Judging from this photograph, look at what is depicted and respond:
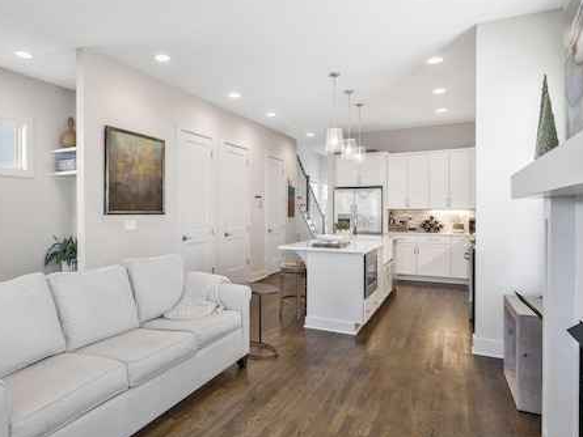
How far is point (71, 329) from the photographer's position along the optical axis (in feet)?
7.65

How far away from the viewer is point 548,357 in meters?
2.23

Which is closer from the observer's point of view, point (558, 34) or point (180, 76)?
point (558, 34)

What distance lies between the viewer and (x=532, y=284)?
11.9ft

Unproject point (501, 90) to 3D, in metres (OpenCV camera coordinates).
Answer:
(1.77, -1.10, 3.63)

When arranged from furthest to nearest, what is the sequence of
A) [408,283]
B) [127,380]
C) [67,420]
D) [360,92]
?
[408,283]
[360,92]
[127,380]
[67,420]

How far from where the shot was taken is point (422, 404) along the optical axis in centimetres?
283

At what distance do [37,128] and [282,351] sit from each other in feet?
12.7

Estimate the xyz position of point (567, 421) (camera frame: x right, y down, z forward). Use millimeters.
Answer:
(1370, 1020, 2212)

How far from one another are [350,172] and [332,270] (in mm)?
4016

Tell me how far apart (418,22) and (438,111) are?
354 centimetres

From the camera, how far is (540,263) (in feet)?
11.8

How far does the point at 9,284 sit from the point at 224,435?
5.00ft

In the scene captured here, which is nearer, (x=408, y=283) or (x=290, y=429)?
(x=290, y=429)

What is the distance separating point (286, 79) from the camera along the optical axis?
4880 millimetres

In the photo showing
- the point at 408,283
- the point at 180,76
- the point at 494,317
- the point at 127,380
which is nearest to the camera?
the point at 127,380

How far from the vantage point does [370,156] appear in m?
7.97

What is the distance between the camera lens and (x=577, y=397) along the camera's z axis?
2.13 meters

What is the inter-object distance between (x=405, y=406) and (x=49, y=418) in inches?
85.6

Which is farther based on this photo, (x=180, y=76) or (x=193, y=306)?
(x=180, y=76)

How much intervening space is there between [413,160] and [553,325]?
5789mm

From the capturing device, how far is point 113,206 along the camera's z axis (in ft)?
13.1

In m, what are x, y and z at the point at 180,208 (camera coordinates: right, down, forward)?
(-1.47, -0.13, 5.08)
